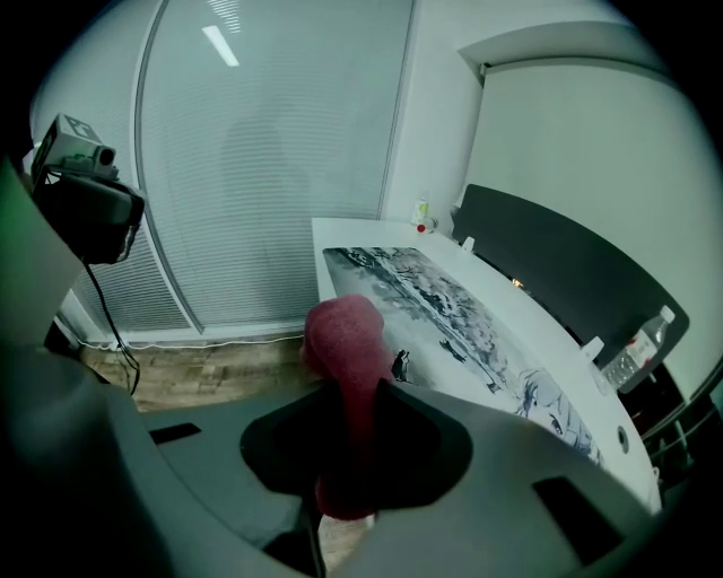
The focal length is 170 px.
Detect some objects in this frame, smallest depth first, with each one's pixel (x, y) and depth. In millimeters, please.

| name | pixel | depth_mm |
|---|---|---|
| desk mat | [443, 339] | 242 |
| small bottle | [428, 225] | 717 |
| small bottle | [419, 215] | 773 |

